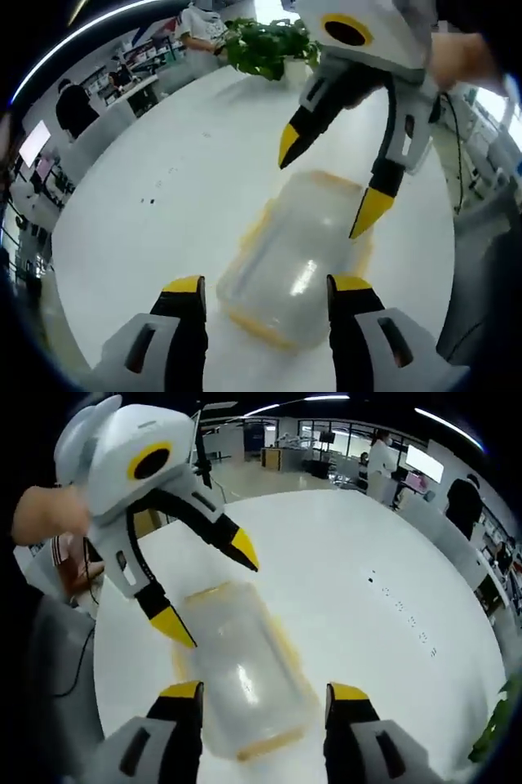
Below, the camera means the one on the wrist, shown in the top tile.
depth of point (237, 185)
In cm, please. 29.2 cm
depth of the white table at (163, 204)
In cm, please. 28.7 cm
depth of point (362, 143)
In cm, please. 32.6 cm
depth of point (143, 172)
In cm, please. 35.5 cm
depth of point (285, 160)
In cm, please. 17.8 cm
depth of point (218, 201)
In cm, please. 27.8 cm
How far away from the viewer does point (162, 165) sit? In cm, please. 35.5 cm
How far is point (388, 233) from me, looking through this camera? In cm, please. 21.0 cm
